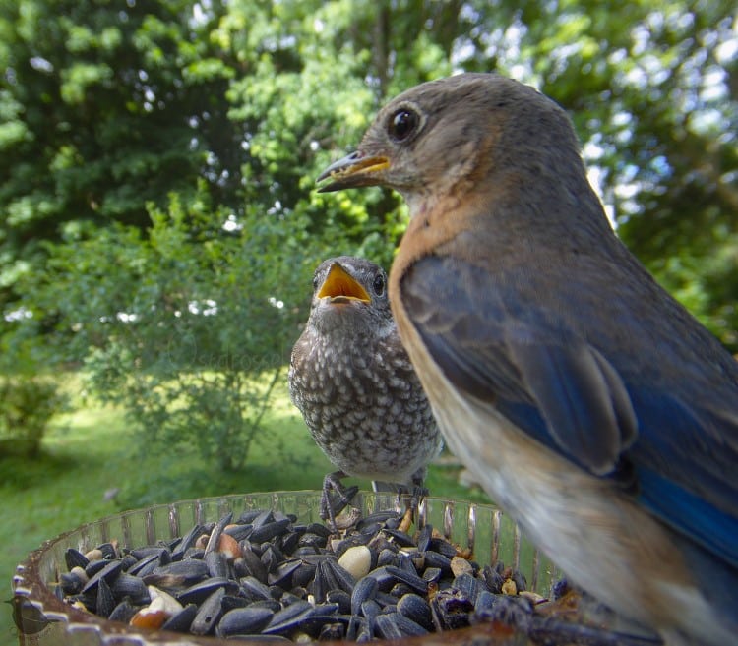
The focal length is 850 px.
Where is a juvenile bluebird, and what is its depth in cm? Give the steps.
Pixel: (361, 385)
Endpoints: (334, 258), (381, 488)
Size in pixels = sqrt((381 - 334)^2 + (488 - 258)^2) = 235 px
True size ≈ 8.5 cm
Distance from the camera = focal length * true size / size in pixels = 850 * 8.5 / 235 = 30.7 cm
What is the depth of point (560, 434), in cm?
19.1
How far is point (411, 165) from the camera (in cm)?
23.7
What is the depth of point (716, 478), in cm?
19.1
